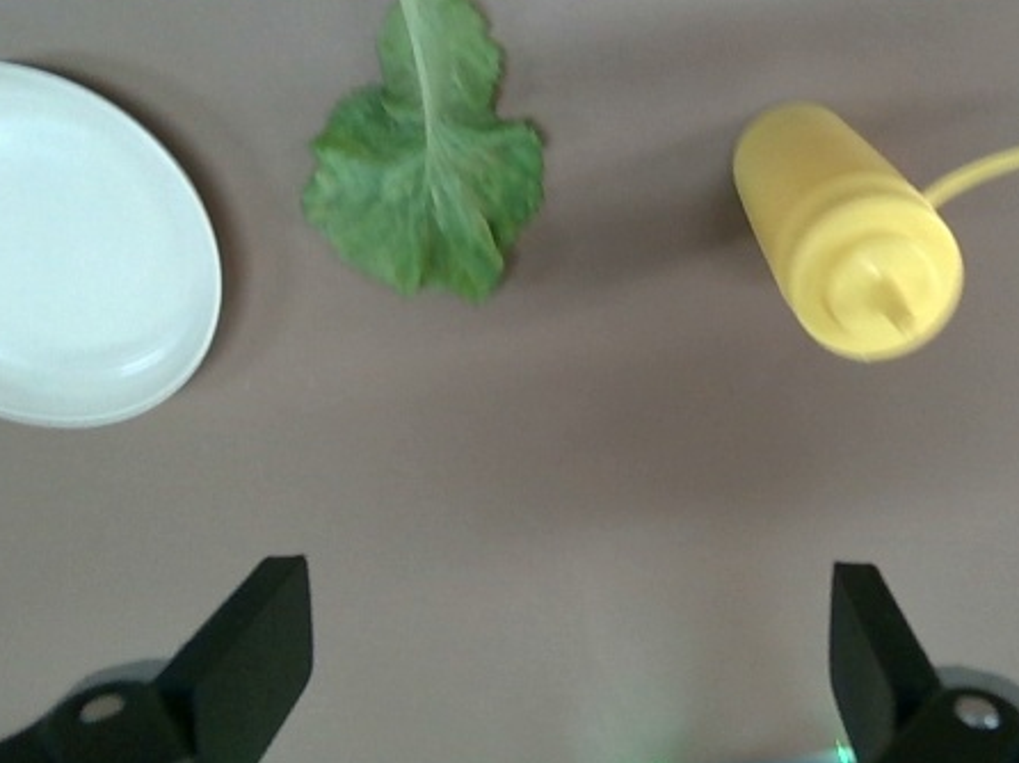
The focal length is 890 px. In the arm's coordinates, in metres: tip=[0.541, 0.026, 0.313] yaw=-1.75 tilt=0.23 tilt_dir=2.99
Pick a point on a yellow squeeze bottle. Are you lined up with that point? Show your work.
Yellow squeeze bottle: pixel (844, 231)
Spot straight below the gripper: (607, 171)
Gap right in the picture ≈ 0.085 m
Gap up in the picture ≈ 0.017 m (measured in the arm's xy plane; from this camera angle, the point appears below the landing spot)
Picture right, in the arm's axes = (cos(yaw), sin(yaw)) = (cos(-1.75), sin(-1.75)) = (-0.178, -0.984)
Picture up, in the arm's axes = (-sin(yaw), cos(yaw)) = (0.984, -0.178)
Move = gap right × picture right + gap up × picture up = 0.085 × (-0.178, -0.984) + 0.017 × (0.984, -0.178) = (0.002, -0.087) m
Goal = tip + move = (0.541, 0.026) + (0.002, -0.087) = (0.543, -0.061) m
Distance to move = √(0.002² + (-0.087)²) = 0.087 m
Lined up (within 0.02 m)? 0.087 ≥ 0.02, so no
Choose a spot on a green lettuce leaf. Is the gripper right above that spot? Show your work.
Green lettuce leaf: pixel (430, 156)
Spot straight below the gripper: (607, 171)
Gap right in the picture ≈ -0.087 m
Gap up in the picture ≈ 0.015 m
Picture right, in the arm's axes = (cos(yaw), sin(yaw)) = (cos(-1.75), sin(-1.75)) = (-0.178, -0.984)
Picture up, in the arm's axes = (-sin(yaw), cos(yaw)) = (0.984, -0.178)
Move = gap right × picture right + gap up × picture up = -0.087 × (-0.178, -0.984) + 0.015 × (0.984, -0.178) = (0.030, 0.083) m
Goal = tip + move = (0.541, 0.026) + (0.030, 0.083) = (0.571, 0.109) m
Distance to move = √(0.030² + 0.083²) = 0.088 m
Lined up (within 0.02 m)? 0.088 ≥ 0.02, so no
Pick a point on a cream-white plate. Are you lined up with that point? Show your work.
Cream-white plate: pixel (39, 243)
Spot straight below the gripper: (607, 171)
Gap right in the picture ≈ -0.304 m
Gap up in the picture ≈ -0.033 m
Picture right, in the arm's axes = (cos(yaw), sin(yaw)) = (cos(-1.75), sin(-1.75)) = (-0.178, -0.984)
Picture up, in the arm's axes = (-sin(yaw), cos(yaw)) = (0.984, -0.178)
Move = gap right × picture right + gap up × picture up = -0.304 × (-0.178, -0.984) + (-0.033) × (0.984, -0.178) = (0.022, 0.305) m
Goal = tip + move = (0.541, 0.026) + (0.022, 0.305) = (0.563, 0.331) m
Distance to move = √(0.022² + 0.305²) = 0.306 m
Lined up (within 0.02 m)? 0.306 ≥ 0.02, so no
